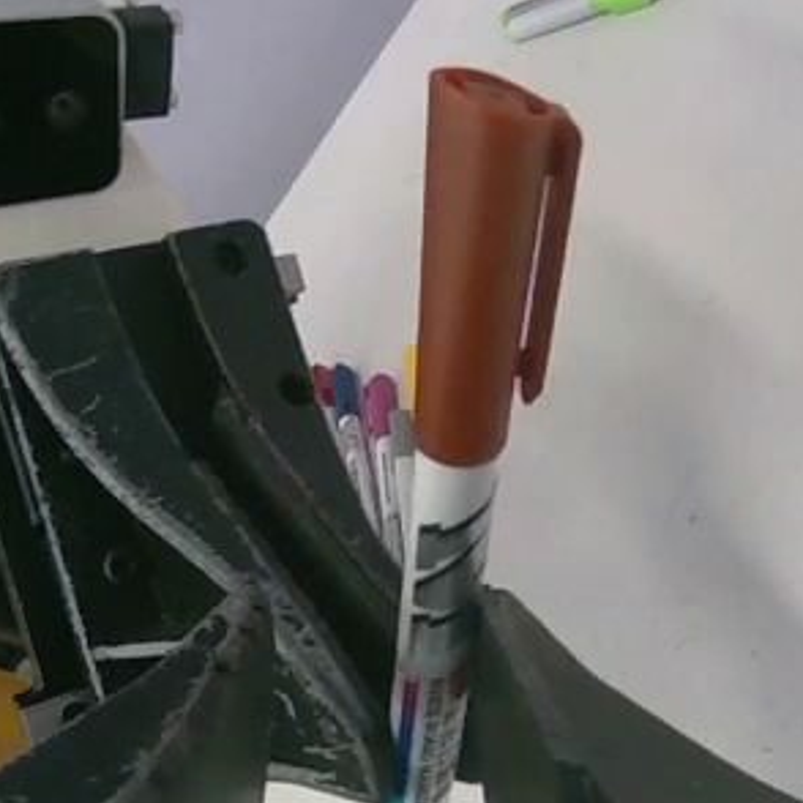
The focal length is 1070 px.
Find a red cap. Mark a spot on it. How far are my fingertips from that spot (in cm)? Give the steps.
Where the fingertips would meet: at (373, 609), depth ≈ 14.9 cm
Red cap: at (503, 148), depth ≈ 9.8 cm
Ahead = object depth - fingertip depth = 9.8 - 14.9 = -5.1 cm
Right of the fingertips ≈ 1.3 cm
Down from the fingertips ≈ -4.8 cm
Total distance = sqrt(ahead^2 + right^2 + down^2) = sqrt((-5.1)^2 + 1.3^2 + (-4.8)^2) = 7.1 cm
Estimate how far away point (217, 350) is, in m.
0.204
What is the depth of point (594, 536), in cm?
35.5
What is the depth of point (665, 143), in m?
0.409
